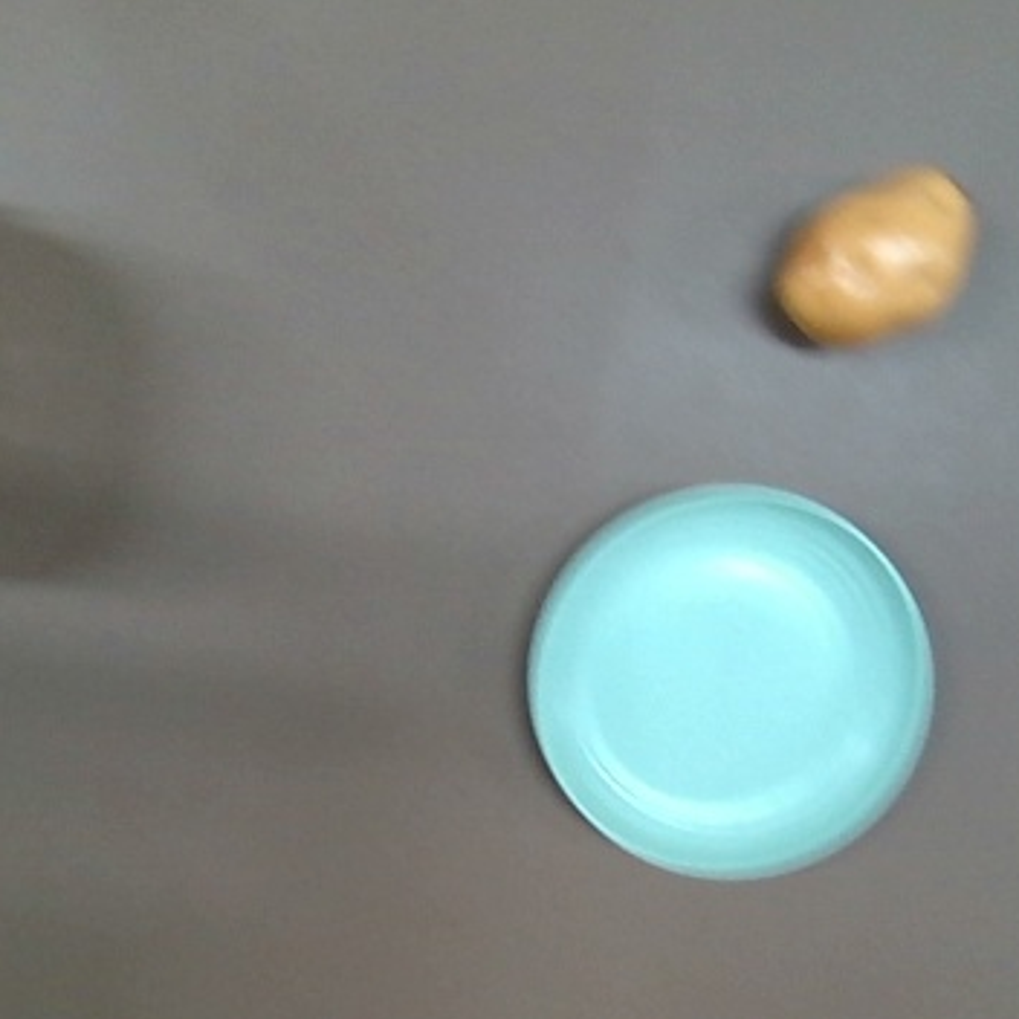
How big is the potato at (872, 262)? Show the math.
Actual size ≈ 9.0 cm
Edge pixels: (778, 303), (973, 220)
Size in pixels = √((973 − 778)² + (303 − 220)²) = 212 px
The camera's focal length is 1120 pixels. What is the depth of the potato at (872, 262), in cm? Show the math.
Depth = focal length × actual size / size in pixels = 1120 × 9.0 / 212 = 47.5 cm
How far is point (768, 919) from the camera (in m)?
0.593
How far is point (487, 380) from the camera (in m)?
0.549
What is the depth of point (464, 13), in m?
0.518
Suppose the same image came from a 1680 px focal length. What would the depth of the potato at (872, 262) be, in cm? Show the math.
Depth = focal length × actual size / size in pixels = 1680 × 9.0 / 212 = 71.3 cm
